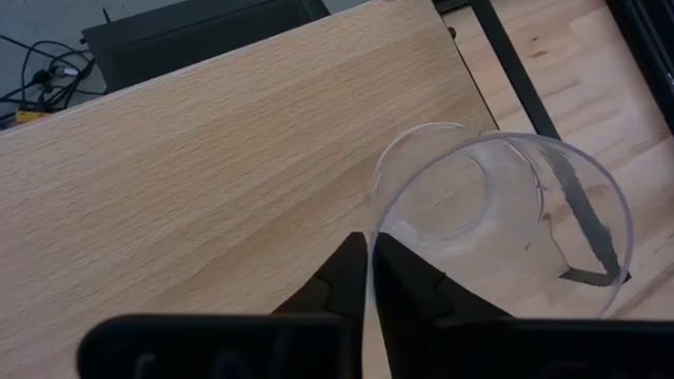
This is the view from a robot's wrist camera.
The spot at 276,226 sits 17 cm from the camera.
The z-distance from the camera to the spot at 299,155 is 18 cm.
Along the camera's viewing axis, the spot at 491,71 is 39 cm out.
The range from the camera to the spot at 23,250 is 15 cm.
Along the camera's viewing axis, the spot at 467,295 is 7 cm out.
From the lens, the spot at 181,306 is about 16 cm away.
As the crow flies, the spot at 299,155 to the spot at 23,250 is 13 cm.
